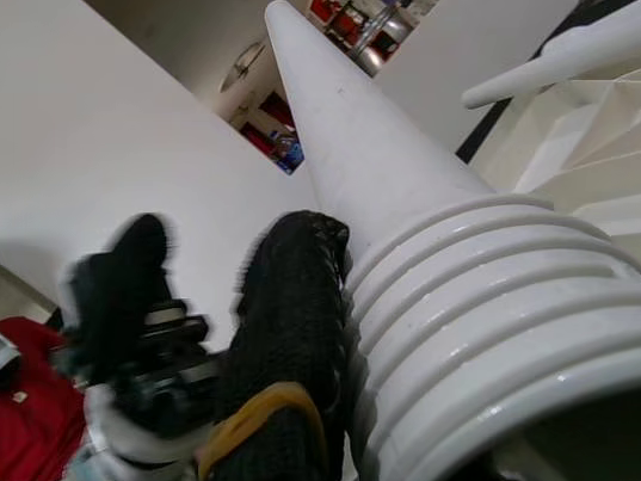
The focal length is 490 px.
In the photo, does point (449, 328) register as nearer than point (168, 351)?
Yes

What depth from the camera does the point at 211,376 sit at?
0.731 ft

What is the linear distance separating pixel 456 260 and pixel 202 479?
0.148 feet

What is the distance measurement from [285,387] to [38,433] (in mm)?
1128

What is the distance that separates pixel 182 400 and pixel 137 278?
58 mm

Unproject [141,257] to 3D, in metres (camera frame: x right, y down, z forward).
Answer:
(-0.080, 0.007, 0.212)

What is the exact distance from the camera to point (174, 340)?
0.225 metres

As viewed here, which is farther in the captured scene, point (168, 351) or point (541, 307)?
point (168, 351)

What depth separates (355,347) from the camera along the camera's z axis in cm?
7.2

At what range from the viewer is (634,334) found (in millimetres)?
67

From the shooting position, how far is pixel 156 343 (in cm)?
21.9

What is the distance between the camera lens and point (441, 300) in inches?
2.75

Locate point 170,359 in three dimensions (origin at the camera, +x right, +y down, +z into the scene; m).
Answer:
(-0.069, 0.054, 0.221)

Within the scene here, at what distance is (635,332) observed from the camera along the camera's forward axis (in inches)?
2.65

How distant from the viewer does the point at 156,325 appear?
0.220 metres

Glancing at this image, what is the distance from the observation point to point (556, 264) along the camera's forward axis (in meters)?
0.073

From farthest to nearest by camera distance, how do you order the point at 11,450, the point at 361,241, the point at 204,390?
the point at 11,450 > the point at 204,390 > the point at 361,241

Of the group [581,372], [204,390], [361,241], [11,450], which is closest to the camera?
[581,372]

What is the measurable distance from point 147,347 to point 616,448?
191 mm

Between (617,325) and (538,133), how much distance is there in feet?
1.571

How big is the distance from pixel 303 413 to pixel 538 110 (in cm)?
49.6

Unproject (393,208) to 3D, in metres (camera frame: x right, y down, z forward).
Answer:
(0.014, -0.006, 0.091)
